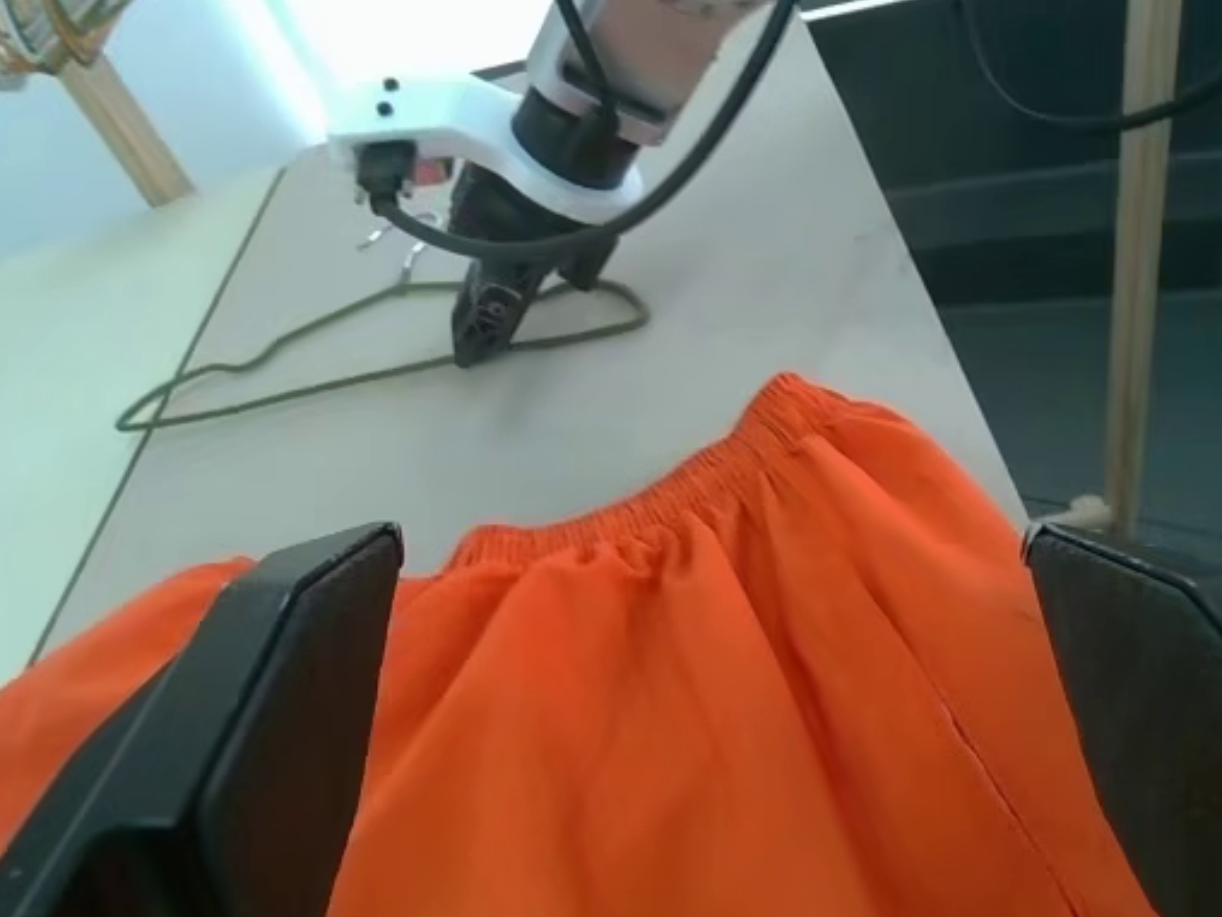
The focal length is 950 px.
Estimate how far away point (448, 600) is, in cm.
30.1
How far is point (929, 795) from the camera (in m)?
0.211
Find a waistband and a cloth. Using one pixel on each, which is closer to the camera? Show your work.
Waistband: pixel (792, 407), depth ≈ 31.5 cm
Cloth: pixel (727, 759), depth ≈ 23.1 cm
Depths: 23.1 < 31.5
Answer: cloth
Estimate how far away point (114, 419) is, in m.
0.539
